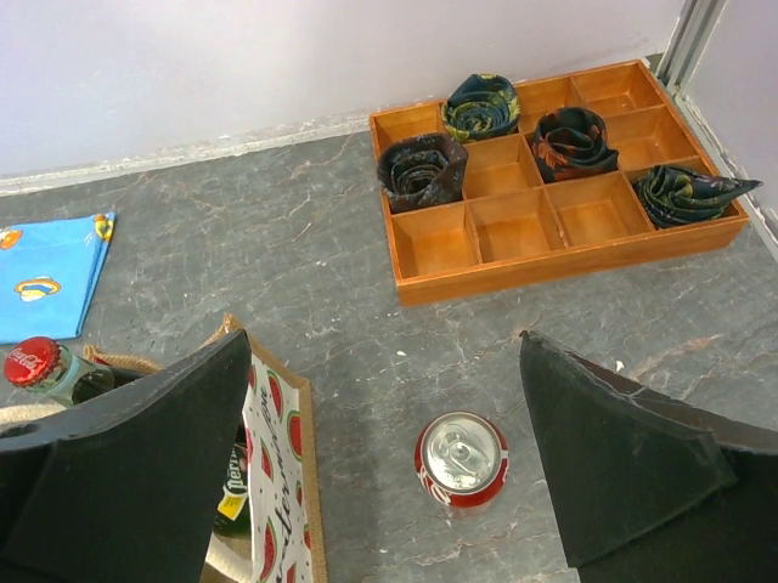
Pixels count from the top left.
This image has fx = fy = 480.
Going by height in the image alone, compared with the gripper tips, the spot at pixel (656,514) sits lower.
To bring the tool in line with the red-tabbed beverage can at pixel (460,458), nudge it right.
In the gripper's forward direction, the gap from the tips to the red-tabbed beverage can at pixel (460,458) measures 3.1 cm.
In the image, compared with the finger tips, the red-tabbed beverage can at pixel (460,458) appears lower.
